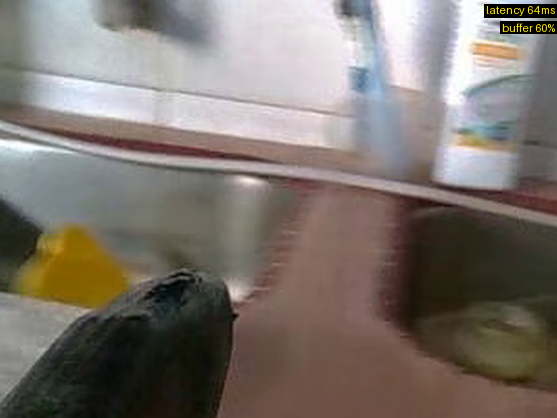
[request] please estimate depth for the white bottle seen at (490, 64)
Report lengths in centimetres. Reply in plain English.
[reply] About 60.7 centimetres.
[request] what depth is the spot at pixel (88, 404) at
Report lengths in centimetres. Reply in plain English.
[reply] 6.8 centimetres.
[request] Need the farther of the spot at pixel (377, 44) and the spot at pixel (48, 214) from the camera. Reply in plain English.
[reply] the spot at pixel (48, 214)
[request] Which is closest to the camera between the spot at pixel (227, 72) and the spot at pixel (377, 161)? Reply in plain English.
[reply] The spot at pixel (377, 161), it seems.
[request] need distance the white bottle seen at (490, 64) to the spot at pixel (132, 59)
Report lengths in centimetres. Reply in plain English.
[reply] I'd say 34.6 centimetres.
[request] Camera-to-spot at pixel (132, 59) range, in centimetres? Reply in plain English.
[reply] The depth is 74.7 centimetres.
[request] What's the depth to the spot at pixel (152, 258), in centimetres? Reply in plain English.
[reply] The camera is 70.4 centimetres from the spot at pixel (152, 258).
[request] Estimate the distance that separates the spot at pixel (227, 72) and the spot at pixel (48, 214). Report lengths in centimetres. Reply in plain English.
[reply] I'd say 21.2 centimetres.
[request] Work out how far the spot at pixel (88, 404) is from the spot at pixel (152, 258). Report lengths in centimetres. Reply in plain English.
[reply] I get 64.4 centimetres.
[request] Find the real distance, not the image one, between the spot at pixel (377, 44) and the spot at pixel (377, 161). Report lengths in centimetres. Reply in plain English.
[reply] I'd say 9.6 centimetres.
